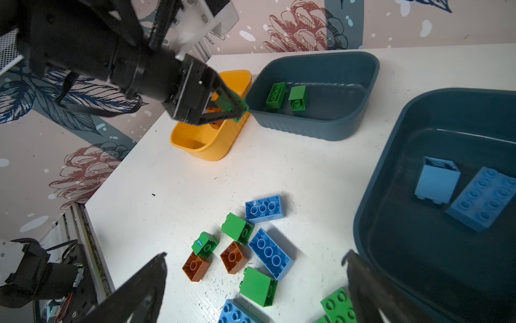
Q: In top-left-origin pixel coordinates, would checking whether the y of the green lego at (258, 285) exceeds the y of the green brick at (235, 228) return true?
A: yes
Q: If the items were numbered upward starting from the bottom of the picture, which of the green lego at (258, 285) or the green brick at (235, 228) gets the smaller number?
A: the green lego
